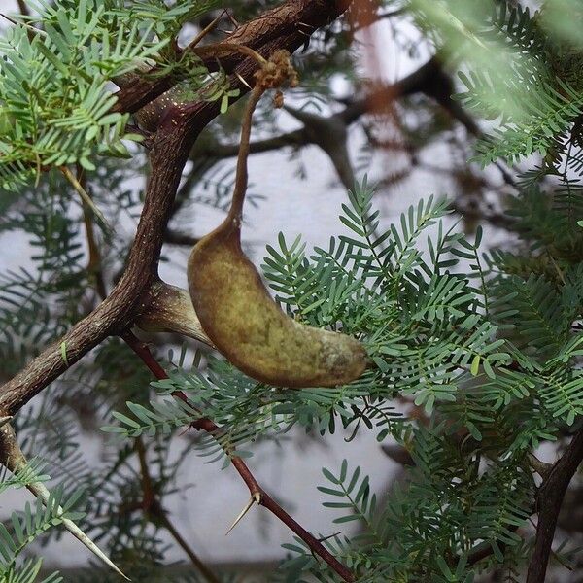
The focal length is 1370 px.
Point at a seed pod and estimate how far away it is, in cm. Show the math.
Location: (249, 296)
Endpoints: (257, 72), (281, 384)
Size in the image = √((281 - 257)² + (384 - 72)²) = 313 px
Physical size ≈ 7.0 cm
Distance = focal length × physical size / size in the image = 1370 × 7.0 / 313 = 30.6 cm
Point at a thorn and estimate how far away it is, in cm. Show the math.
Location: (75, 528)
Endpoints: (31, 484), (126, 580)
Size in the image = √((126 - 31)² + (580 - 484)²) = 135 px
Physical size ≈ 3.5 cm
Distance = focal length × physical size / size in the image = 1370 × 3.5 / 135 = 35.5 cm
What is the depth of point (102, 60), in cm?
30.4
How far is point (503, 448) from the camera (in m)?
0.402
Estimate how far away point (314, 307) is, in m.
0.365
